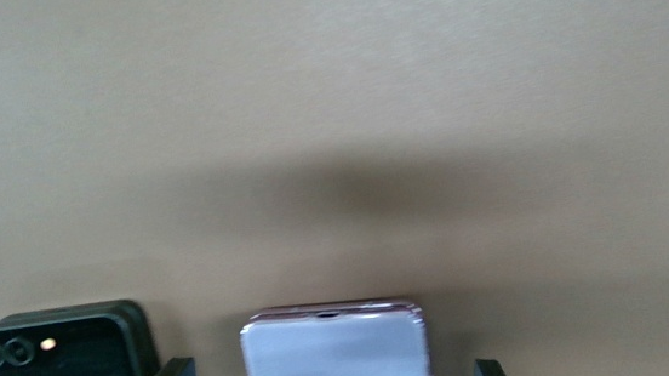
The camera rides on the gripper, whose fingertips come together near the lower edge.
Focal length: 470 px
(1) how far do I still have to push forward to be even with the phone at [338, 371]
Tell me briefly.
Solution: 2.4cm from the fingertips.
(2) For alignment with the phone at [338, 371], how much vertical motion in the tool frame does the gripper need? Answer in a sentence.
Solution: It's 1.3cm down.
